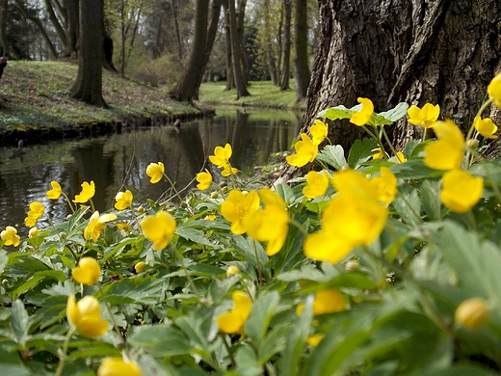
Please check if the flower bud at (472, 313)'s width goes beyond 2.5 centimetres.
No.
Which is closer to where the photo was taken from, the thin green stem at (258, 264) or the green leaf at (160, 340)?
The green leaf is closer to the camera.
